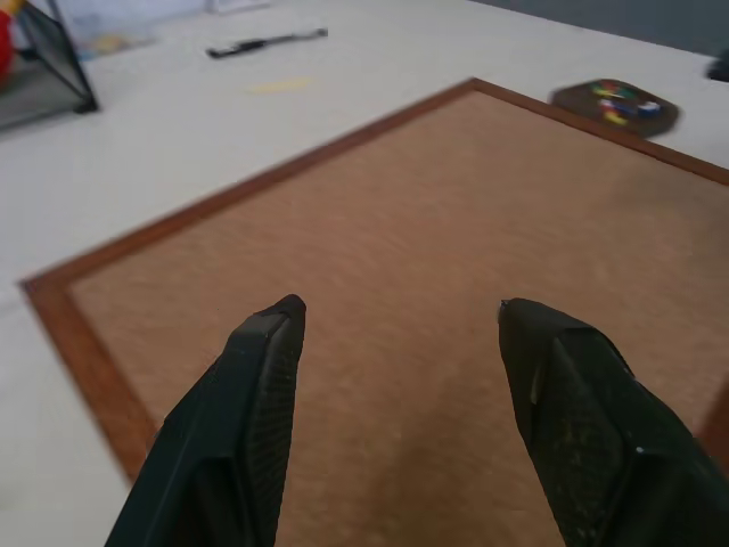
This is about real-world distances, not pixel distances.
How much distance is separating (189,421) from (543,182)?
293mm

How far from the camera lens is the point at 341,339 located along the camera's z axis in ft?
0.68

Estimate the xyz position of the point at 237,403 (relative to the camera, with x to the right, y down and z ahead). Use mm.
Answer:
(-18, 18, 63)

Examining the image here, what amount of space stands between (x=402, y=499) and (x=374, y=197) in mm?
184

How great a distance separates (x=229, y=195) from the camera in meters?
0.29

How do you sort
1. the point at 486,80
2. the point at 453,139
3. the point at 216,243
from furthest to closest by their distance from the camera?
1. the point at 486,80
2. the point at 453,139
3. the point at 216,243

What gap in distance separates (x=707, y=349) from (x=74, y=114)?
0.46 metres

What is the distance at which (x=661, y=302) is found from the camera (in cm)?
22.5

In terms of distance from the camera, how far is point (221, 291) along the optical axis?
227 mm

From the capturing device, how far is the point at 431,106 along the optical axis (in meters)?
0.38

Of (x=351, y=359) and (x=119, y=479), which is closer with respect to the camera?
(x=119, y=479)

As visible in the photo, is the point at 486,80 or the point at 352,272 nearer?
the point at 352,272

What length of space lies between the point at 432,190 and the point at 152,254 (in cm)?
17.4

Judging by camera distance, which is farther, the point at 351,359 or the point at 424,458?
the point at 351,359

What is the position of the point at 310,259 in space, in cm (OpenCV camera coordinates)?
(-3.0, -1.0, 24.5)

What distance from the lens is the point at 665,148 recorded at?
1.104 feet

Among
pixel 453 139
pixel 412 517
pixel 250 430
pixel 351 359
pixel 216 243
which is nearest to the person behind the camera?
pixel 250 430

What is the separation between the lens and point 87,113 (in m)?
0.36

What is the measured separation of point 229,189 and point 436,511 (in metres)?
0.23

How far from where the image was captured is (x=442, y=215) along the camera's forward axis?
0.27 metres

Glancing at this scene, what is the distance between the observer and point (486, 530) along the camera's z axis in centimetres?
14.9

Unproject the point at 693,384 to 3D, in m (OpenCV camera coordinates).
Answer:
(0.142, 0.046, 0.191)

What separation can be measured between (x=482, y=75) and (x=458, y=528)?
16.26 inches
